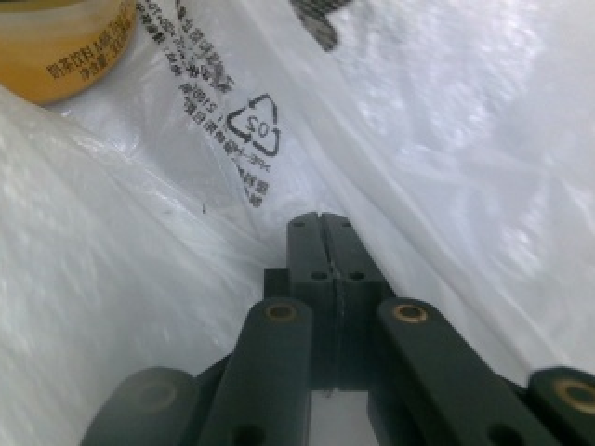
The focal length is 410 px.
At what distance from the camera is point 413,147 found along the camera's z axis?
12.4cm

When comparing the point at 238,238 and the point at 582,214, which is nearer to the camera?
the point at 238,238

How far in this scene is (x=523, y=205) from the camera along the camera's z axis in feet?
0.473

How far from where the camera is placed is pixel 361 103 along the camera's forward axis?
12.6 cm

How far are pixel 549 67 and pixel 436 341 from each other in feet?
0.453

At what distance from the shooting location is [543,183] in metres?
0.148

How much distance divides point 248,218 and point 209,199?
1.2cm

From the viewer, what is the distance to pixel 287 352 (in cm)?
6.2

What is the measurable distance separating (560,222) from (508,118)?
0.136 ft

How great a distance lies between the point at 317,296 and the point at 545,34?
0.145 metres

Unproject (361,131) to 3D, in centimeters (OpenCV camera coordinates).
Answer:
(1.9, -2.7, 12.0)

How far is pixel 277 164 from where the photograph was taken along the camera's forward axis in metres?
0.113

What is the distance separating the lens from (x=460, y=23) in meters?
0.149

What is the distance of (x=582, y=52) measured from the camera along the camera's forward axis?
157 millimetres

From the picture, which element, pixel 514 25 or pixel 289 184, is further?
pixel 514 25

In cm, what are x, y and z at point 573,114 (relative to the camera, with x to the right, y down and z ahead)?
(10.3, -4.1, 15.3)

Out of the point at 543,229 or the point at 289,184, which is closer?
the point at 289,184

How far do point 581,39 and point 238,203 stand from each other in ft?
0.485

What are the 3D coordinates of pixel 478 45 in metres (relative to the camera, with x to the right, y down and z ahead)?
(0.066, -0.065, 0.149)

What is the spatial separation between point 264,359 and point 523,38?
0.156m

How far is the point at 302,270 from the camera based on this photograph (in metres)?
0.082
